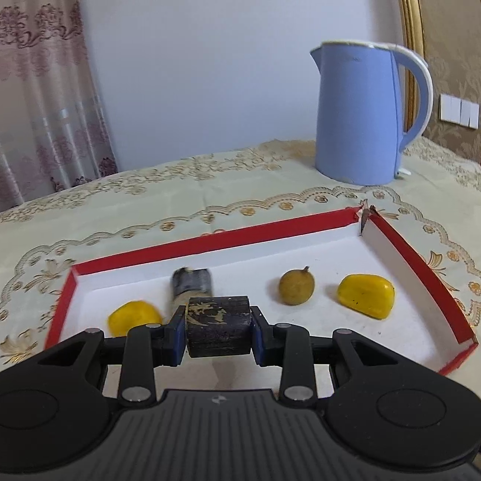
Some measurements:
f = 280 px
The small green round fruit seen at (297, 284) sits 214 mm from the camera.
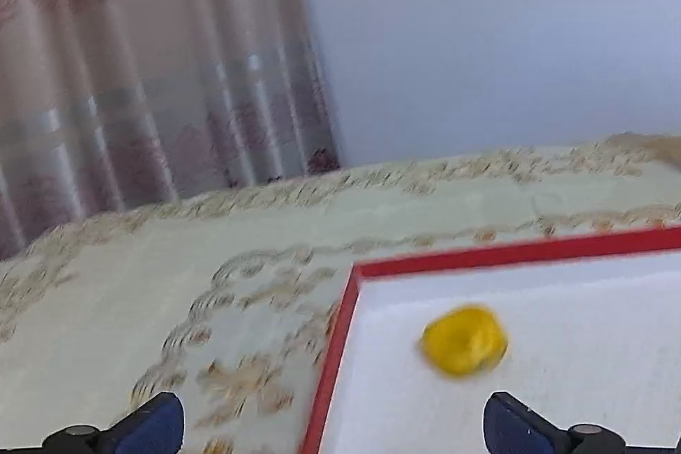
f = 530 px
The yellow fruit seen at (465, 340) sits 272 mm from the camera.
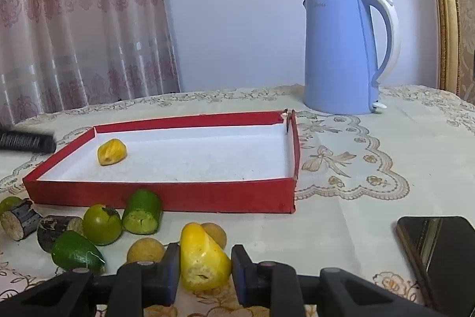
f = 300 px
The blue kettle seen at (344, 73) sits 455 mm from the camera.
